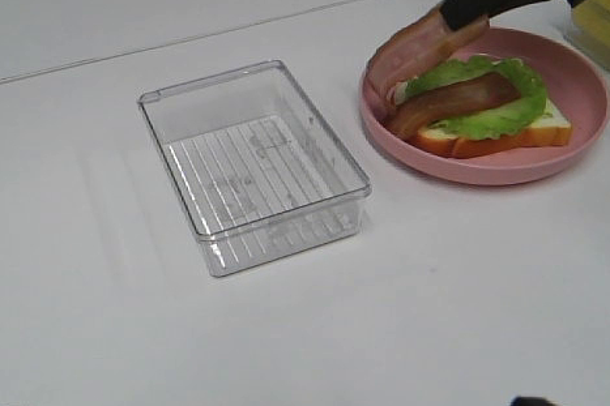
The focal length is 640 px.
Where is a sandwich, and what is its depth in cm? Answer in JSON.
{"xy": [481, 105], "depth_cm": 54.2}
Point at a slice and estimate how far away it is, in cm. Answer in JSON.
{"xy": [550, 129], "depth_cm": 53.2}
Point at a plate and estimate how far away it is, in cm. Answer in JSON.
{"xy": [576, 85], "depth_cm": 57.4}
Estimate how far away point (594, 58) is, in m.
0.633
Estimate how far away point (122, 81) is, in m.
0.653
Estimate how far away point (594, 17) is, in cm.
61.4
